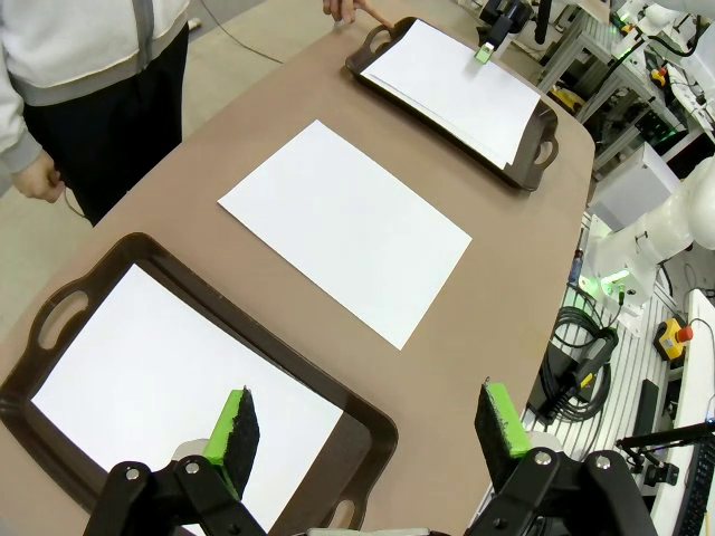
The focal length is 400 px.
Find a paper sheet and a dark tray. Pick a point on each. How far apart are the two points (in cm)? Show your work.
Paper sheet: at (363, 237), depth ≈ 52.9 cm
Dark tray: at (346, 469), depth ≈ 40.9 cm
Offset in the image plane ≈ 26.5 cm
Depth offset = 52.9 − 40.9 = 12.0 cm
Distance = √(offset in the image plane² + depth offset²) = √(26.5² + 12.0²) = 29.1 cm
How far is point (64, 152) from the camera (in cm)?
54.9
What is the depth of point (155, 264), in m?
0.432
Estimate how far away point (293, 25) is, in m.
2.001
